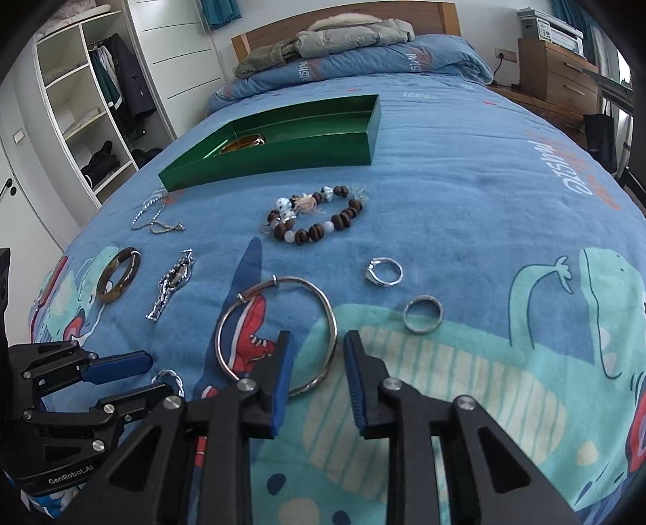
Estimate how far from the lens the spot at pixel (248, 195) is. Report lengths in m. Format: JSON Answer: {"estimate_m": 0.228}
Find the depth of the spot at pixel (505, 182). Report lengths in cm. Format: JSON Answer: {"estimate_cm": 16.6}
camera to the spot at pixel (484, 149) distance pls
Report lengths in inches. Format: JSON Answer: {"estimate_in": 8.4}
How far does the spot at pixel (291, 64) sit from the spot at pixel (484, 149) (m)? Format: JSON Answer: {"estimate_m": 1.251}
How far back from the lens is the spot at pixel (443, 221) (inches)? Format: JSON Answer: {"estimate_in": 5.9}
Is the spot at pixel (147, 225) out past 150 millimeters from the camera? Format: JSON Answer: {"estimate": true}
